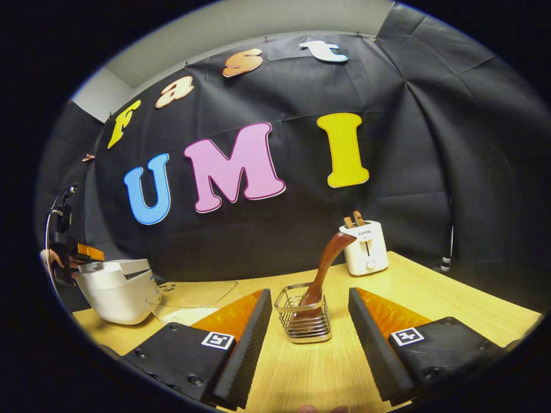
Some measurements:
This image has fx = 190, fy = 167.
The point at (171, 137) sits 68 cm from the camera.
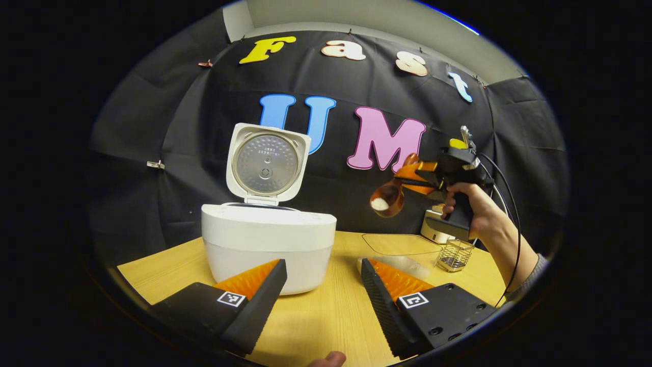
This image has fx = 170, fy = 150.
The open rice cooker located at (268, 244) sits 20 cm from the camera.
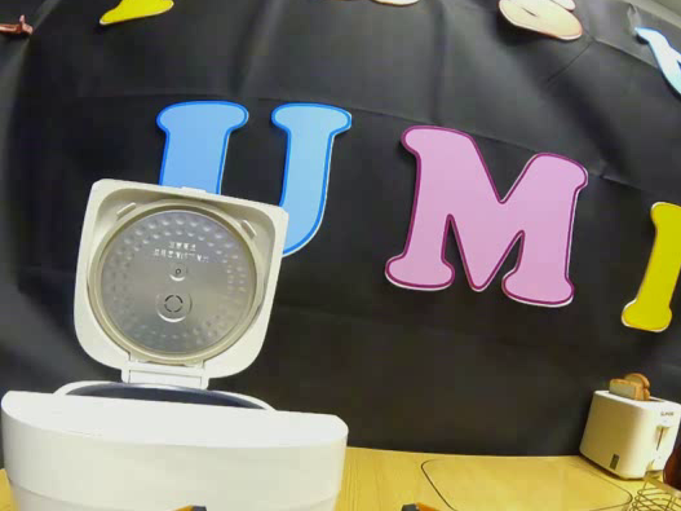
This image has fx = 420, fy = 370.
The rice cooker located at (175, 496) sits 17 cm from the camera.
